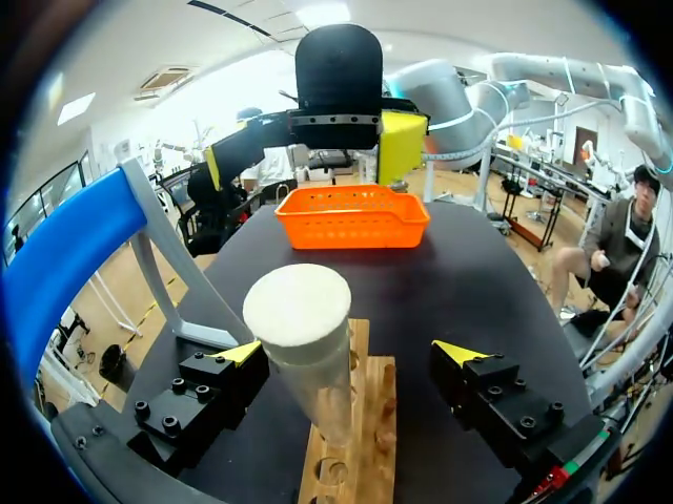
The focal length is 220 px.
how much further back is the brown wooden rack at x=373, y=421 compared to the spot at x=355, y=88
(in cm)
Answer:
5.0
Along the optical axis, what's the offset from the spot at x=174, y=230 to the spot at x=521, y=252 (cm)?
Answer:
146.7
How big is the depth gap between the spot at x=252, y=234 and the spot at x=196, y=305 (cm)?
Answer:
19.3
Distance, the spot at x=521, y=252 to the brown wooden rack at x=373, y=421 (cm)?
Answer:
218.8
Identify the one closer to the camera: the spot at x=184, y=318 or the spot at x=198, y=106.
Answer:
spot at x=184, y=318
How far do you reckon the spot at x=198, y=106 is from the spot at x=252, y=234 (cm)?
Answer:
442.0
